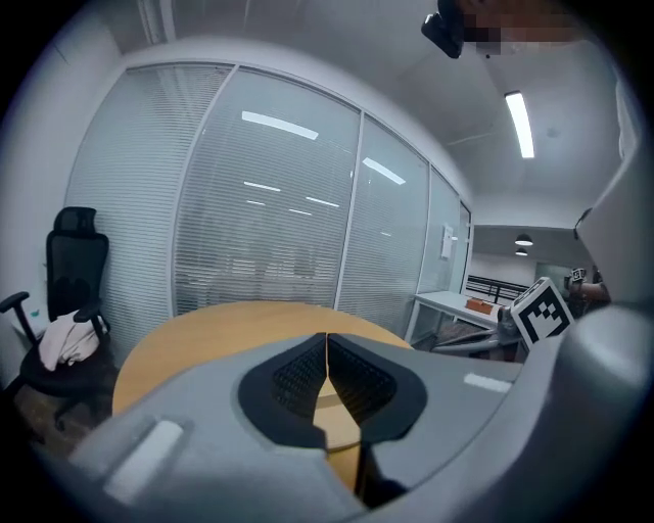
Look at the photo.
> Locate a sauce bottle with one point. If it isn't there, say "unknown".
unknown
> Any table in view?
Yes.
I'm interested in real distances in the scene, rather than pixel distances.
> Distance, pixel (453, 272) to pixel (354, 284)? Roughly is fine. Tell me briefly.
approx 225 centimeters
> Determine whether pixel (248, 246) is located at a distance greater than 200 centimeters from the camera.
No.
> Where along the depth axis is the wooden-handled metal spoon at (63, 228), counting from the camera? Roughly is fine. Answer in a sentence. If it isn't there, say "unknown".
unknown
